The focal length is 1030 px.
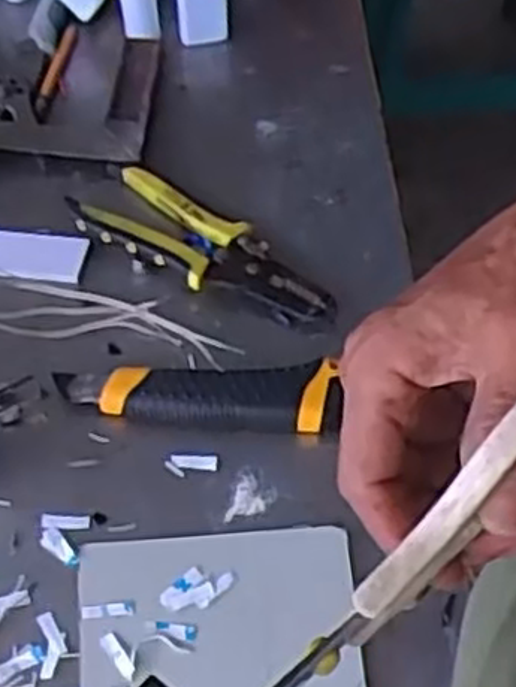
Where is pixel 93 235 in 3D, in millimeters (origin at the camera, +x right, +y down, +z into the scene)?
(-98, -63, 637)

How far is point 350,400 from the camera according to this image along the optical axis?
1.126ft

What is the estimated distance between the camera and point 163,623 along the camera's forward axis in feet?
1.648

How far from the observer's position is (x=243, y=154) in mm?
688

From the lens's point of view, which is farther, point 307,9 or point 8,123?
point 307,9

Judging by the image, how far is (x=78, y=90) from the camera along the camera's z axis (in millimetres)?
727

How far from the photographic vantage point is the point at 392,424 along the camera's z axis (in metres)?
0.337

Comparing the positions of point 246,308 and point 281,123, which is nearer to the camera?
point 246,308

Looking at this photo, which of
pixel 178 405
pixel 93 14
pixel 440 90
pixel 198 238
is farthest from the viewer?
pixel 440 90

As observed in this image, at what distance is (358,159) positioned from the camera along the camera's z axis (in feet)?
2.246

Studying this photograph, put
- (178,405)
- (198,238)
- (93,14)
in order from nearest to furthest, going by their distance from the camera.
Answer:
1. (178,405)
2. (198,238)
3. (93,14)

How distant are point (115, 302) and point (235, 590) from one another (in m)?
0.193

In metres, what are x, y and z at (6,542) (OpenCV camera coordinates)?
(-0.132, 0.104, 0.533)

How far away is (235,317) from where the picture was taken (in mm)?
616

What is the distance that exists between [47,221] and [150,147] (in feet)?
0.265

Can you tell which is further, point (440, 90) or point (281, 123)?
point (440, 90)

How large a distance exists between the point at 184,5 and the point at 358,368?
17.68 inches

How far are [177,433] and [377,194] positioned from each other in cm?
21.1

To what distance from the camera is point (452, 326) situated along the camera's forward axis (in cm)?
33.4

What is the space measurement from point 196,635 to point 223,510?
73 mm

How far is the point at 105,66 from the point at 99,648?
42.8 cm

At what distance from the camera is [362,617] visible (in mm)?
291

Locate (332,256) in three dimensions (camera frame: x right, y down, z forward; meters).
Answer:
(0.046, -0.051, 0.640)
